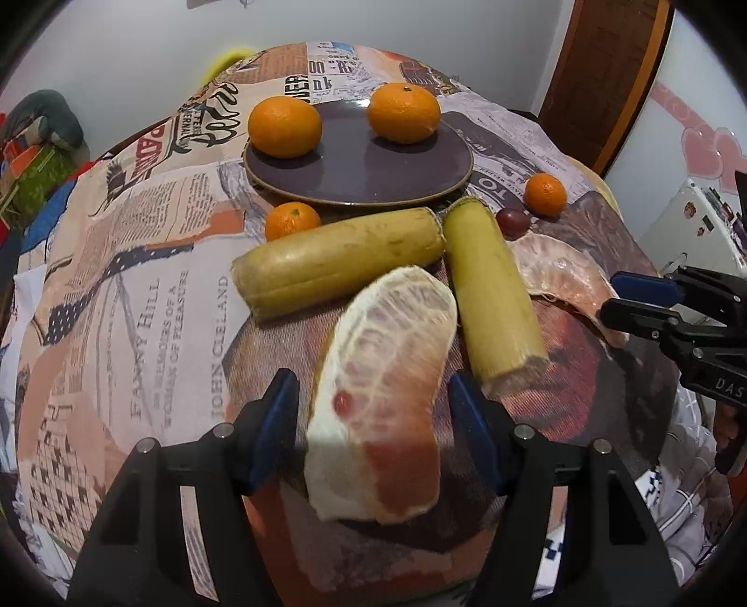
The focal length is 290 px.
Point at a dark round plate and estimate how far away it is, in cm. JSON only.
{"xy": [354, 167], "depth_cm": 21.4}
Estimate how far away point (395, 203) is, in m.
0.169
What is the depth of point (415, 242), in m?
0.138
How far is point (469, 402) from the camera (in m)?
0.088
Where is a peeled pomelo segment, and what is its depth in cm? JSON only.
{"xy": [372, 458], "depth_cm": 8.7}
